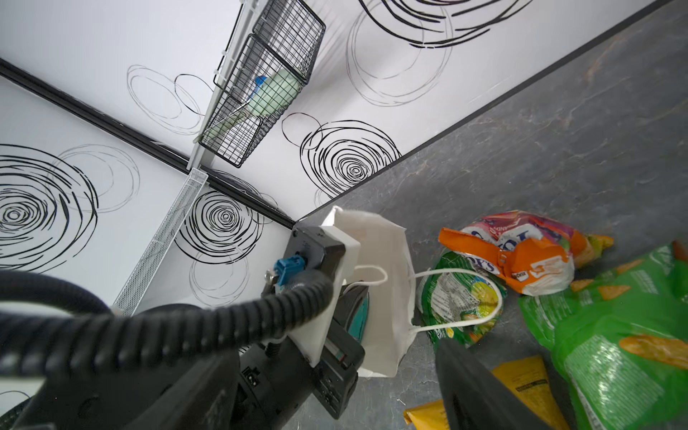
Tell me the end-effector-frame translation to the yellow packet located at (521, 375). I need it in centimetres. Use signs: + is right and up and forward.
17.2, -13.8, 7.7
